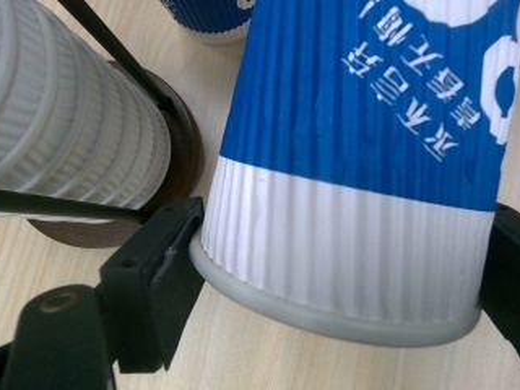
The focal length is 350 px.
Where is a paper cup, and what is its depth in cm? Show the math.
Pixel: (346, 229)
Opposite edges: (224, 133), (498, 180)
Size in pixels = √((498 − 224)² + (180 − 133)²) = 278 px
Actual size ≈ 5.4 cm
Distance from the camera = focal length × actual size / size in pixels = 350 × 5.4 / 278 = 6.8 cm
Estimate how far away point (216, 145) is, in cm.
20.9
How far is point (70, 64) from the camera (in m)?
0.113
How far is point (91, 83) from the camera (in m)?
0.124
